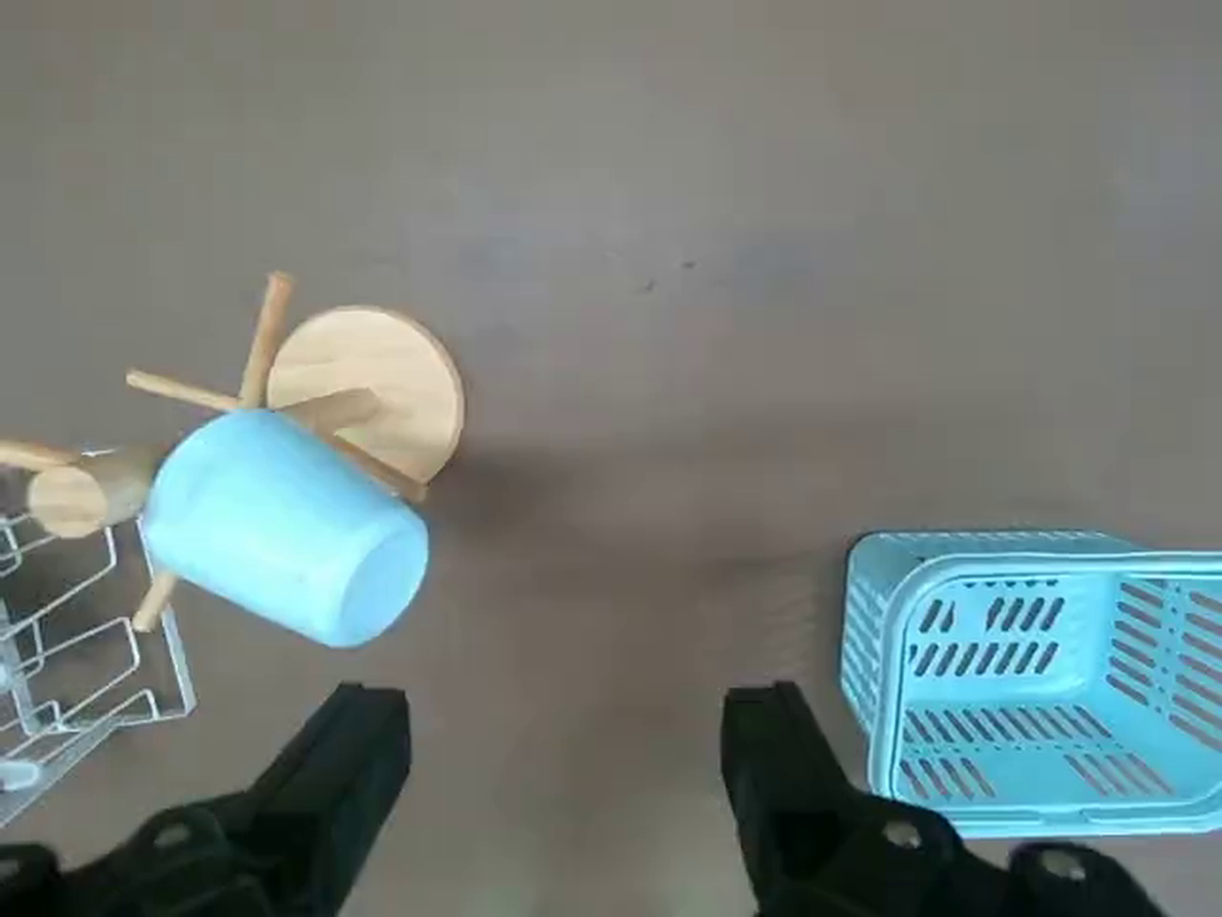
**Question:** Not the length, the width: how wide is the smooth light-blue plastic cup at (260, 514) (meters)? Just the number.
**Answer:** 0.07

